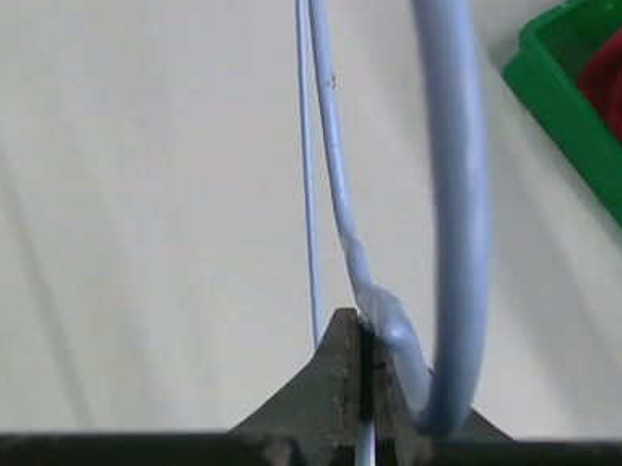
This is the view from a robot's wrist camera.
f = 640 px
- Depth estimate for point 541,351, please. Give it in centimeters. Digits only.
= 50.9
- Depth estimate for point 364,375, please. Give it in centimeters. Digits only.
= 10.4
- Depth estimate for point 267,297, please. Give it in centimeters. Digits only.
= 45.2
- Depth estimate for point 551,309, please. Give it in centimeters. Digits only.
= 52.7
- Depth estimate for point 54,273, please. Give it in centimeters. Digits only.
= 41.5
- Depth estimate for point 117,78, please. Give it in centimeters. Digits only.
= 47.9
